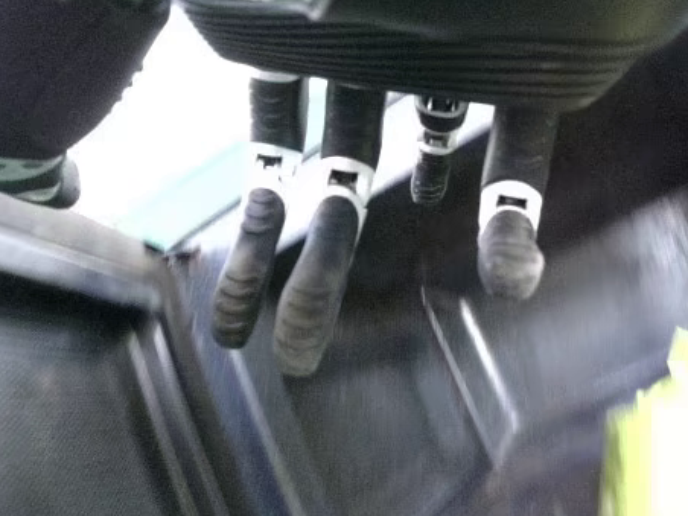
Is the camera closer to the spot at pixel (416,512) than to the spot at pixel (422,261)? Yes
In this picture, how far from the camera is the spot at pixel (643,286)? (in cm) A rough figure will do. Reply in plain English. Approximately 47 cm.
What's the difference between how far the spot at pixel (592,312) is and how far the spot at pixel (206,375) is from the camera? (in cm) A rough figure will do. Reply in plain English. I'd say 21 cm.
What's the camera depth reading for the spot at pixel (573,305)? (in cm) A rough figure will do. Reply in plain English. The depth is 50 cm.
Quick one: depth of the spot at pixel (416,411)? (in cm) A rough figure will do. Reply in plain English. It's roughly 45 cm from the lens.
